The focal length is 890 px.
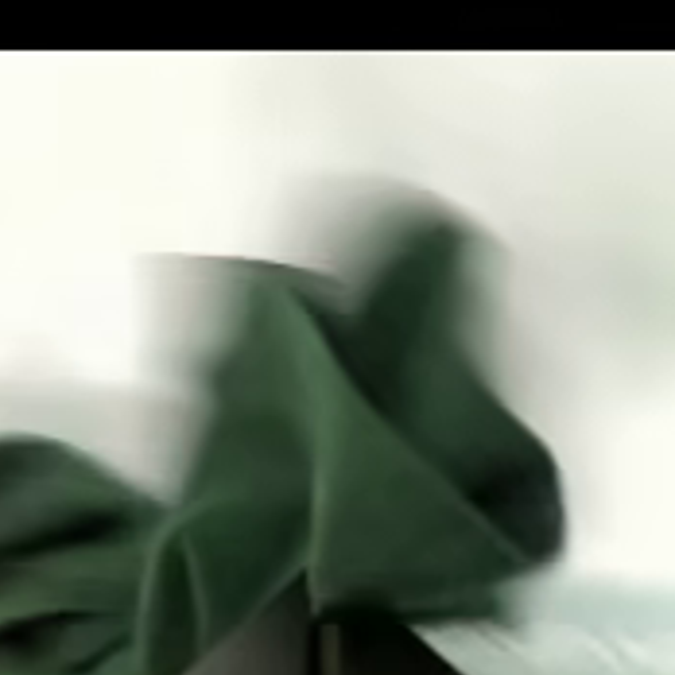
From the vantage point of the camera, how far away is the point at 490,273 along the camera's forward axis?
21.3 centimetres

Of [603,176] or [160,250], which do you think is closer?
[603,176]

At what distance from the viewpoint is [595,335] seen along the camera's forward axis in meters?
0.201

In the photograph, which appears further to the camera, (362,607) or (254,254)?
(254,254)

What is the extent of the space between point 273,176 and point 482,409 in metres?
0.082

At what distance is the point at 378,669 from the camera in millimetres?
138

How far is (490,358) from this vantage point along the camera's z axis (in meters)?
0.218

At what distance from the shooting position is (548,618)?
22.7cm

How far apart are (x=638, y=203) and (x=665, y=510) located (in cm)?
6.9

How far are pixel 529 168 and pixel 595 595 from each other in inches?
4.11

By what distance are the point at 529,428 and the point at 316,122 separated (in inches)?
3.62

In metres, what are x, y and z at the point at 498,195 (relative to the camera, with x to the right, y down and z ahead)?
(0.036, -0.031, 0.204)

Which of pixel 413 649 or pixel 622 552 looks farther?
pixel 622 552

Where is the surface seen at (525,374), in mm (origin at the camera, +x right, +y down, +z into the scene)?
(45, 9, 214)

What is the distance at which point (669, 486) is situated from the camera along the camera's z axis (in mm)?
199

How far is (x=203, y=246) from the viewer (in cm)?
26.1

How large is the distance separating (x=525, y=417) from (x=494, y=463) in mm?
14

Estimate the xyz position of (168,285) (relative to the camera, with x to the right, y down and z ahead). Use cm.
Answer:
(-5.2, -1.6, 27.3)

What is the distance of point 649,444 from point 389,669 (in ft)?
0.303

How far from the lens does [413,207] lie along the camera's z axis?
0.219m

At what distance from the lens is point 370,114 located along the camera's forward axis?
0.217 meters
